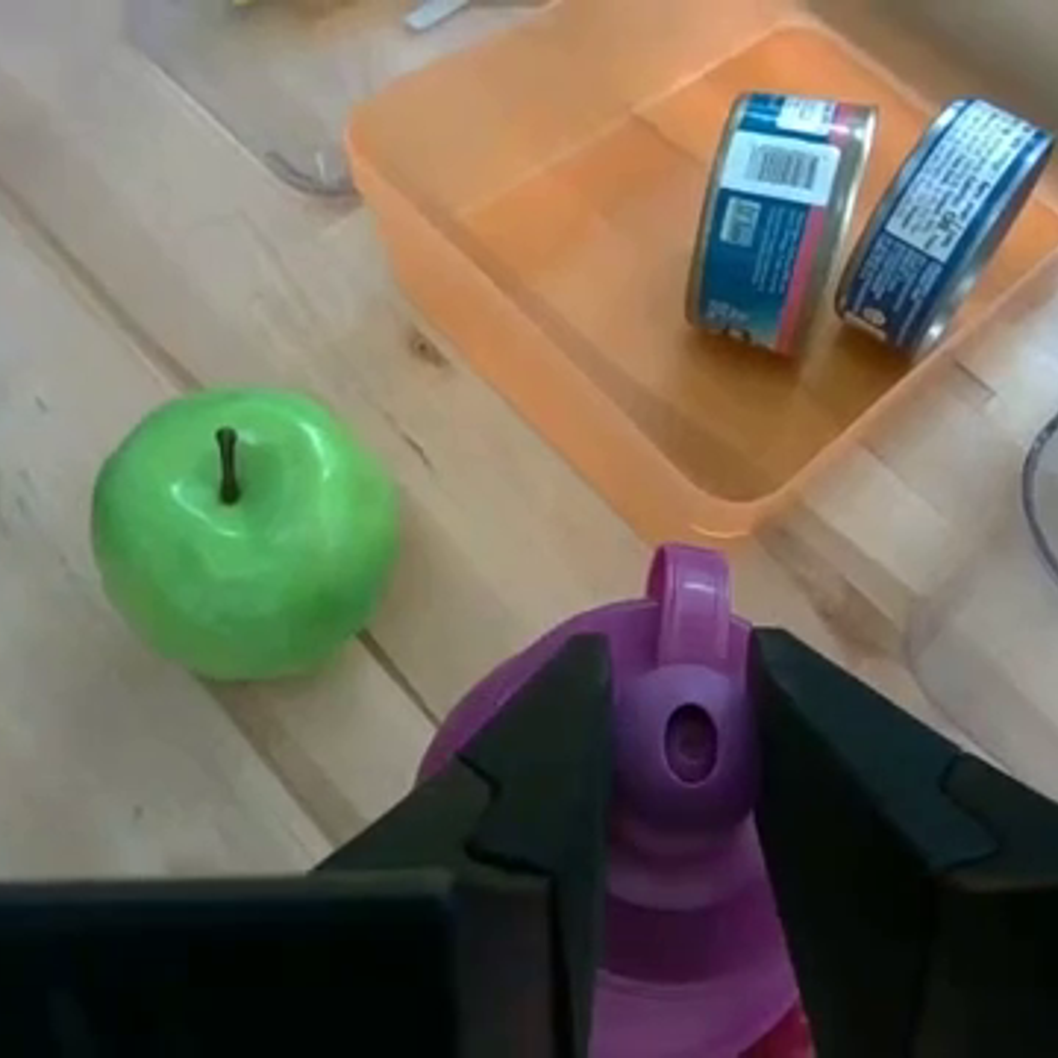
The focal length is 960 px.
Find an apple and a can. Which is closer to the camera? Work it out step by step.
Apple: pixel (242, 524), depth ≈ 24.0 cm
Can: pixel (797, 142), depth ≈ 28.9 cm
Comparison: 24.0 < 28.9
Answer: apple
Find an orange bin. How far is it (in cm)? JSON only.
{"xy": [536, 145], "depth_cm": 37.3}
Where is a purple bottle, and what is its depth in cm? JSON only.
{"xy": [700, 997], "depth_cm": 10.7}
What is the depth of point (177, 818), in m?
0.272
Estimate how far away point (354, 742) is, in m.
0.286
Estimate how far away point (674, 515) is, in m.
0.285
